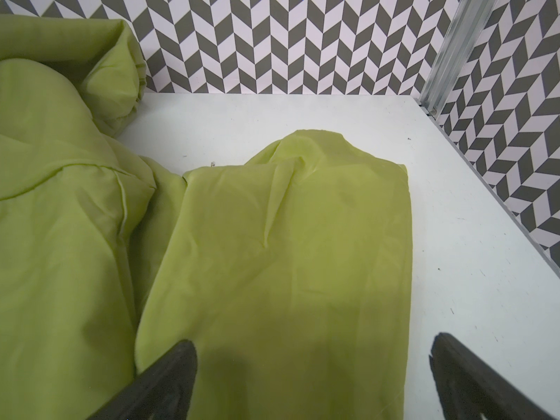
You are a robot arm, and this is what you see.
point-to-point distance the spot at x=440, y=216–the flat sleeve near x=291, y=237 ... 7.1 inches
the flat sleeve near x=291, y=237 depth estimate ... 6.9 inches
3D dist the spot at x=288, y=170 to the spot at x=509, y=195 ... 12.6 inches
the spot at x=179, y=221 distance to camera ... 6.0 inches
